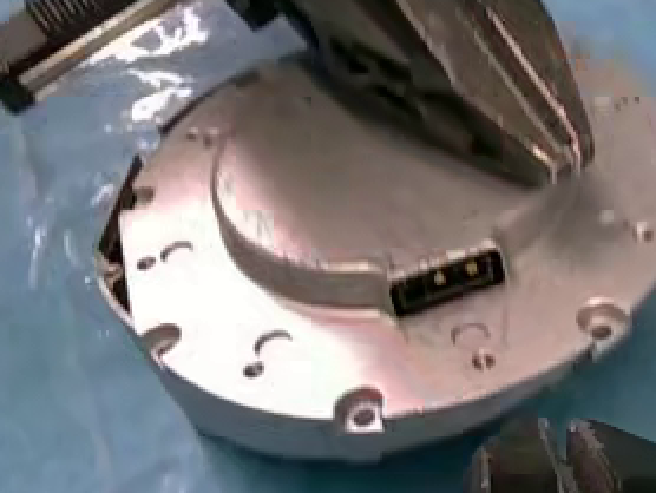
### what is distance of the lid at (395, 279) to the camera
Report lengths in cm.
13.4 cm.

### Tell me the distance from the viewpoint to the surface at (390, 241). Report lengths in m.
0.139 m.

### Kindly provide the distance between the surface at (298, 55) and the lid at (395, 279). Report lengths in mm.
59 mm.

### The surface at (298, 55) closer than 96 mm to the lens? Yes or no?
No.

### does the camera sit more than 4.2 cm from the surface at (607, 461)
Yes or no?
Yes.

